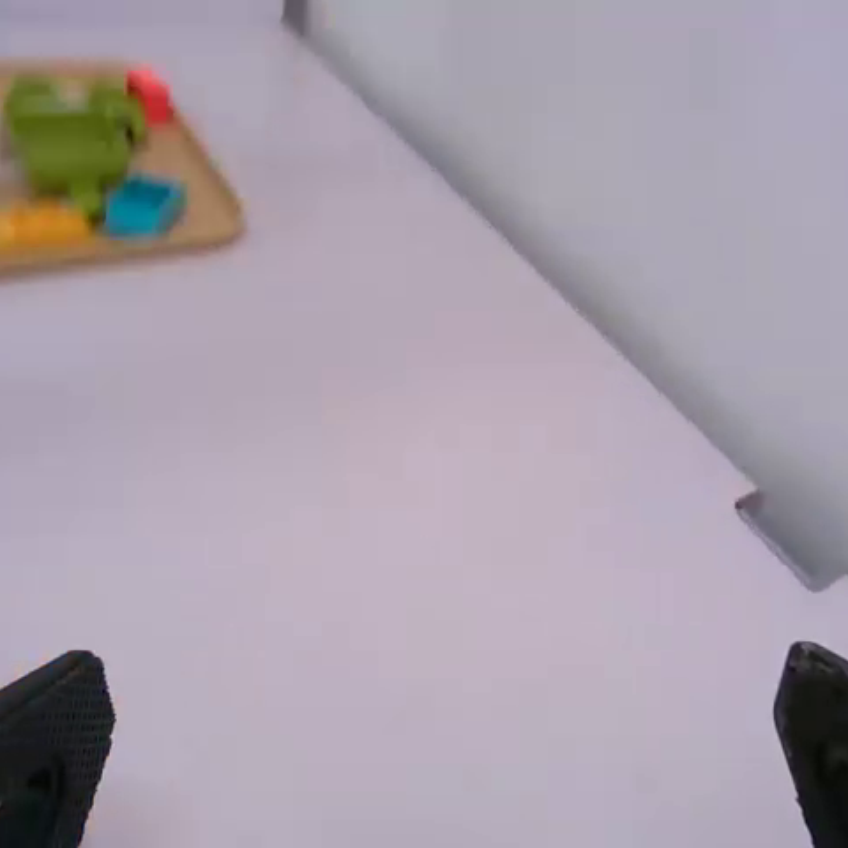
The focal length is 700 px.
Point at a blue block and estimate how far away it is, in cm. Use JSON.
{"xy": [142, 207], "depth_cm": 44.4}
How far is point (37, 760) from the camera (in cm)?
7.9
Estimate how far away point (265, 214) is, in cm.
51.0
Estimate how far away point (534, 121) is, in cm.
52.9
